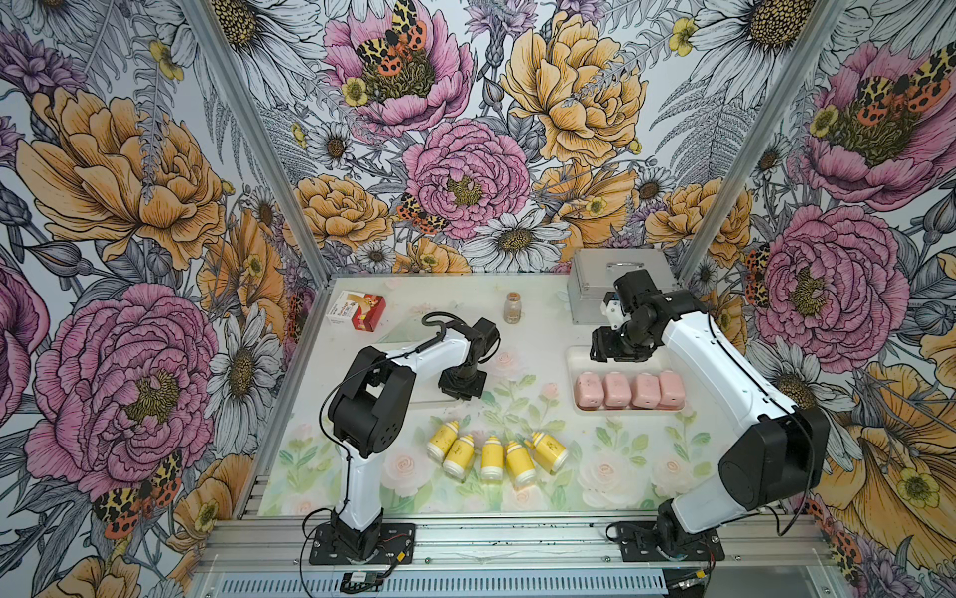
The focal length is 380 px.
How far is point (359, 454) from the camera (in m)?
0.54
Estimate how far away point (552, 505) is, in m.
0.81
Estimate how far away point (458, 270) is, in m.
1.27
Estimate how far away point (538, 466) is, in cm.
85.4
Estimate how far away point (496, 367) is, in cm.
102.3
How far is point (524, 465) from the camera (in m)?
0.79
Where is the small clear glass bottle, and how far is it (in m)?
(513, 302), 1.055 m
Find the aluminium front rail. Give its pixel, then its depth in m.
(513, 541), 0.773 m
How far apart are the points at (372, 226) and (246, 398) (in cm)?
56.4
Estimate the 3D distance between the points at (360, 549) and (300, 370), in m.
0.54
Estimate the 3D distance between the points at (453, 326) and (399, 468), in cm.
37.6
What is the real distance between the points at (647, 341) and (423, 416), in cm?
55.4
